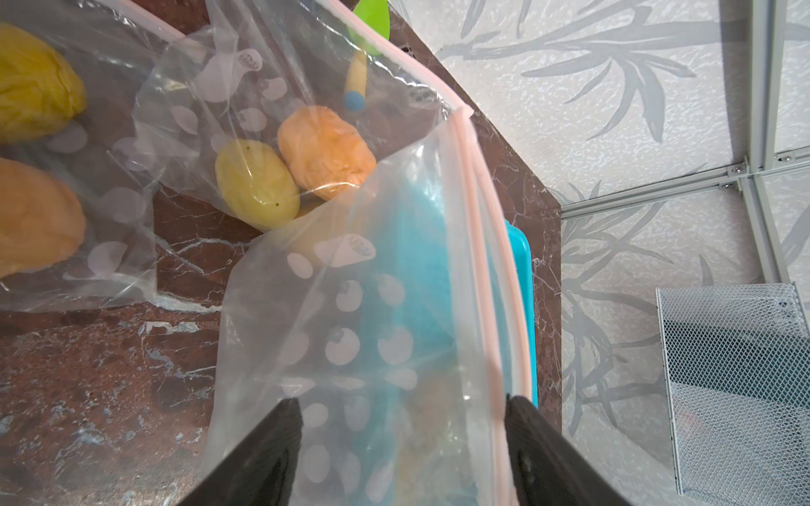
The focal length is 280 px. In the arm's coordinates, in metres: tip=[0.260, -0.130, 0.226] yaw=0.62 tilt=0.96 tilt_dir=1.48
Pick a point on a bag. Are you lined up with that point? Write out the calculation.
Bag: pixel (111, 49)
Where the gripper would land if it went straight down: (238, 353)
Error right in the picture ≈ -0.108 m
Error up in the picture ≈ 0.217 m
Picture right, in the arm's axes = (cos(yaw), sin(yaw)) = (cos(0.62), sin(0.62)) = (0.814, 0.581)
Picture up, in the arm's axes = (-sin(yaw), cos(yaw)) = (-0.581, 0.814)
Move = error right × picture right + error up × picture up = -0.108 × (0.814, 0.581) + 0.217 × (-0.581, 0.814) = (-0.214, 0.114) m
Target = tip + move = (0.260, -0.130) + (-0.214, 0.114) = (0.046, -0.016) m
Length of the move = √((-0.214)² + 0.114²) = 0.242 m
Lined up (within 0.02 m)? 0.242 ≥ 0.02, so no
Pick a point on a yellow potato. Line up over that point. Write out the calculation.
Yellow potato: pixel (254, 180)
Where the gripper would land if it went straight down: (238, 353)
Error right in the picture ≈ -0.018 m (as if seen from straight overhead; perspective puts the point's pixel right of the landing spot)
Error up in the picture ≈ 0.119 m
Picture right, in the arm's axes = (cos(yaw), sin(yaw)) = (cos(0.62), sin(0.62)) = (0.814, 0.581)
Picture up, in the arm's axes = (-sin(yaw), cos(yaw)) = (-0.581, 0.814)
Move = error right × picture right + error up × picture up = -0.018 × (0.814, 0.581) + 0.119 × (-0.581, 0.814) = (-0.084, 0.086) m
Target = tip + move = (0.260, -0.130) + (-0.084, 0.086) = (0.176, -0.044) m
Length of the move = √((-0.084)² + 0.086²) = 0.120 m
Lined up before the move (within 0.02 m)? 0.120 ≥ 0.02, so no
